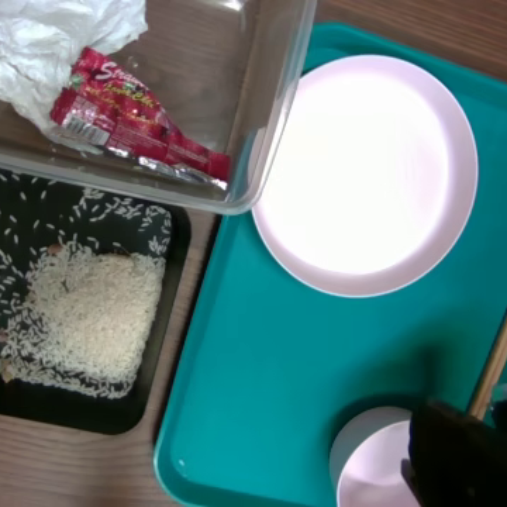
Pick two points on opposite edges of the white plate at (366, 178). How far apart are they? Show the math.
Physical span ≈ 18.5 cm
Edge pixels: (330, 293), (415, 66)
Span in pixels = √((415 - 330)² + (293 - 66)²) = 242 px
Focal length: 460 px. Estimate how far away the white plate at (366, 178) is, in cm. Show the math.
Depth = focal length · physical span / span in pixels = 460 · 18.5 / 242 = 35.2 cm
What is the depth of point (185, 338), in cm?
37.8
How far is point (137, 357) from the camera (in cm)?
37.9
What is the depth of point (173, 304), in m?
0.37
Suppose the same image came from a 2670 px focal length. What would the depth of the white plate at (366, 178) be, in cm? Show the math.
Depth = focal length · physical span / span in pixels = 2670 · 18.5 / 242 = 204.1 cm
